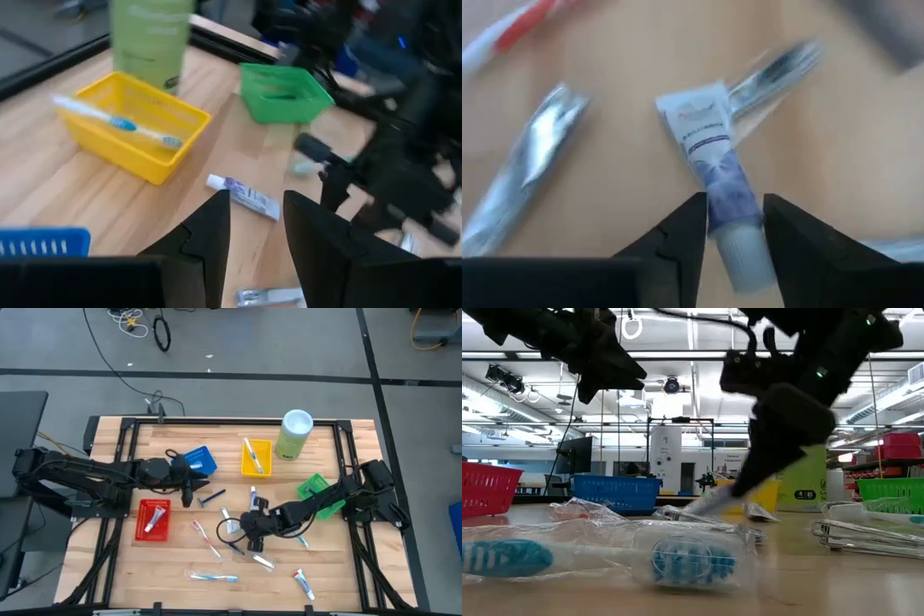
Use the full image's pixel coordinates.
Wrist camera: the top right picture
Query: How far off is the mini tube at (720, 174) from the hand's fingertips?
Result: 0.5 in
